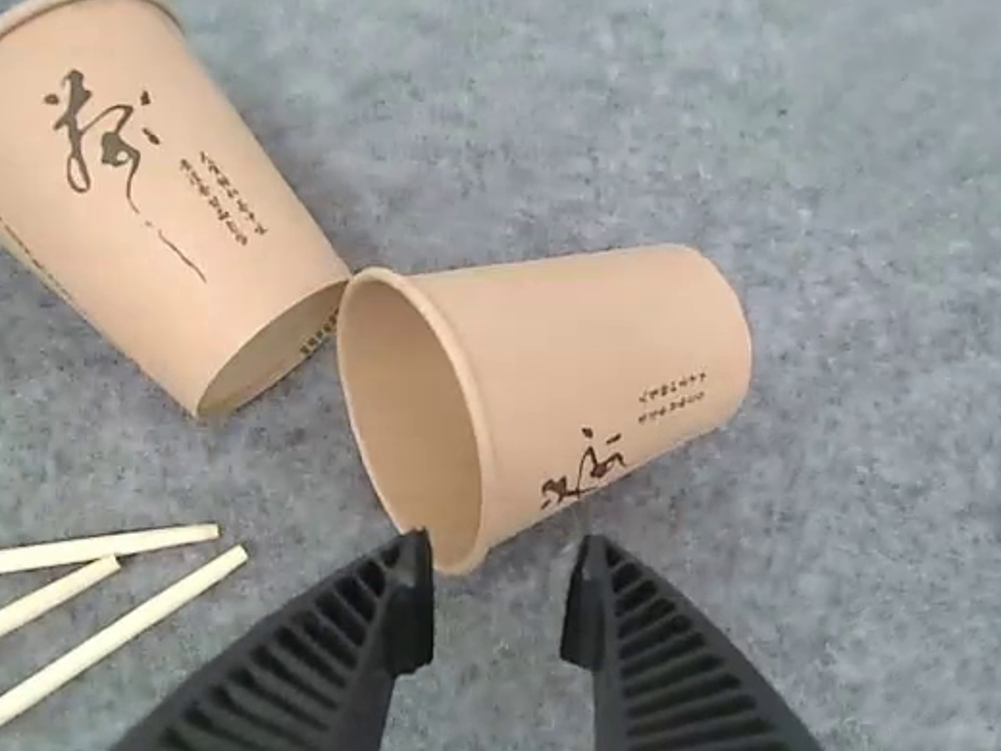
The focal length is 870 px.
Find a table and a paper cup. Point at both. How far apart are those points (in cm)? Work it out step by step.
Table: pixel (872, 143), depth ≈ 31.6 cm
Paper cup: pixel (543, 403), depth ≈ 17.9 cm
Offset in the image plane ≈ 15.8 cm
Depth offset = 31.6 - 17.9 = 13.7 cm
Total distance = sqrt(offset in the image plane^2 + depth offset^2) = sqrt(15.8^2 + 13.7^2) = 20.9 cm
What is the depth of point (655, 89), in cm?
30.8
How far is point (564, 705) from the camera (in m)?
0.222
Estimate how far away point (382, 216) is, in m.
0.268
